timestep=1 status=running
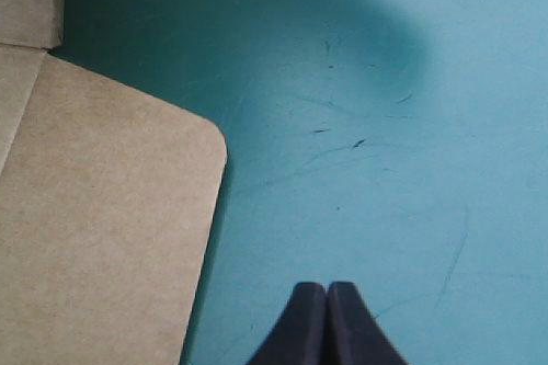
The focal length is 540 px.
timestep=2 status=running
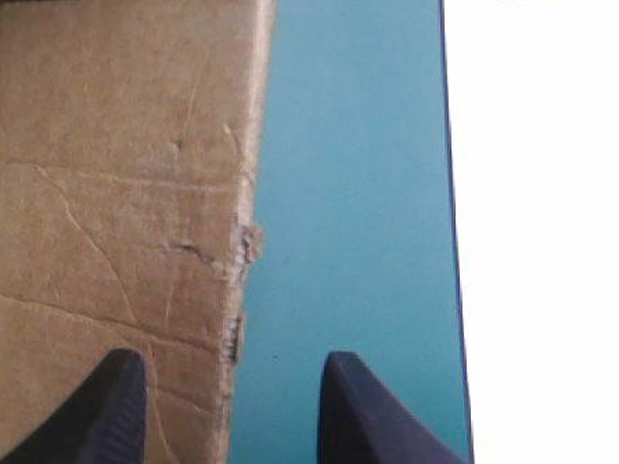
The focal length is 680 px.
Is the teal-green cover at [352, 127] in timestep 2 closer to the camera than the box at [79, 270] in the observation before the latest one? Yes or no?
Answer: no
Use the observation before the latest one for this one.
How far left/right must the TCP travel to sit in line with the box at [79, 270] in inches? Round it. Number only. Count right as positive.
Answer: -4
